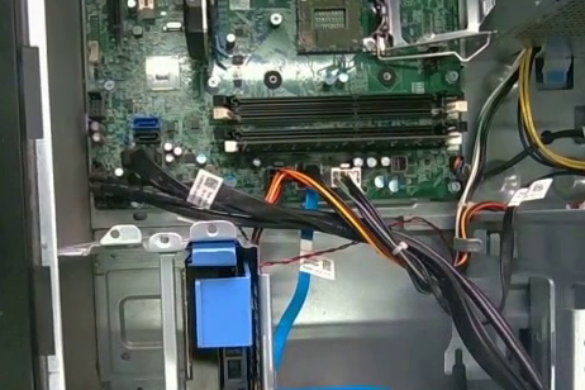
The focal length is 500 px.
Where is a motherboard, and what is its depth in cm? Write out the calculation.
Location: (233, 61)
Edge pixels: (88, 67), (461, 67)
Size in the image = 461 − 88 = 373 px
True size ≈ 24.6 cm
Depth = focal length × true size ÷ size in the image = 500 × 24.6 ÷ 373 = 33.0 cm
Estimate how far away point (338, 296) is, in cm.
35.4
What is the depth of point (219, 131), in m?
0.314
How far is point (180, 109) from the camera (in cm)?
32.6
